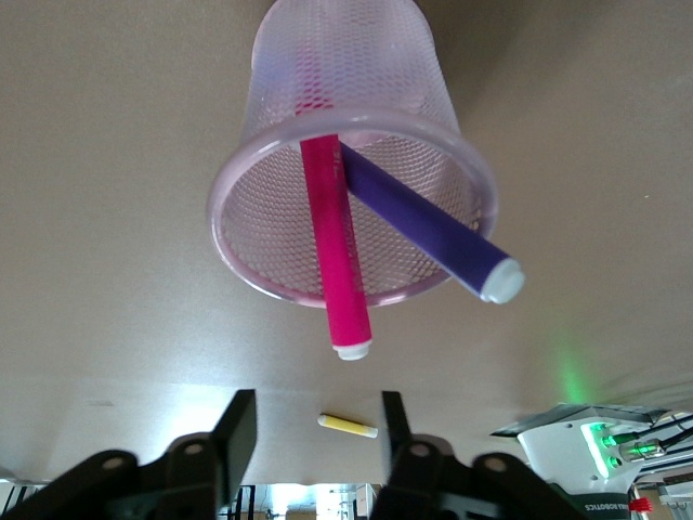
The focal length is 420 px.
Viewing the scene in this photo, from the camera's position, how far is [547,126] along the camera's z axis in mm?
218

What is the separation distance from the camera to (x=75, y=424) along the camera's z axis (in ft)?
2.04

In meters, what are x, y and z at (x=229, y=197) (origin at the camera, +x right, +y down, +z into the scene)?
(-0.034, -0.018, 0.118)

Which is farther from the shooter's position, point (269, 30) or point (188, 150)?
point (188, 150)

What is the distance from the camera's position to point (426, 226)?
0.10m

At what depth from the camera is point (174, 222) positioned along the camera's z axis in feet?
0.88

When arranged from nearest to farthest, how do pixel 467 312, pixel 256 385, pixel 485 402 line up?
pixel 467 312, pixel 256 385, pixel 485 402

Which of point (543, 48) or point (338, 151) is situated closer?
point (338, 151)

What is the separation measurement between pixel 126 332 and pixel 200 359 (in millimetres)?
84

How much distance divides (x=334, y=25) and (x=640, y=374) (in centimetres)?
60.1

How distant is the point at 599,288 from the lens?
14.03 inches

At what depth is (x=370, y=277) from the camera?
16.4cm

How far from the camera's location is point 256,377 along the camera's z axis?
49.5 centimetres

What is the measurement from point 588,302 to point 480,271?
345mm

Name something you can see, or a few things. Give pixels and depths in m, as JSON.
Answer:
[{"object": "magenta pen", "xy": [337, 255], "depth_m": 0.123}, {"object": "purple pen", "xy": [428, 222], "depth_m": 0.103}]

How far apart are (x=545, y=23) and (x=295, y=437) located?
2.335 feet

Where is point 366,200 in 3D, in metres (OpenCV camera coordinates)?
(0.005, -0.018, 0.122)

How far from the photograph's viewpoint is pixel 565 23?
0.576 ft
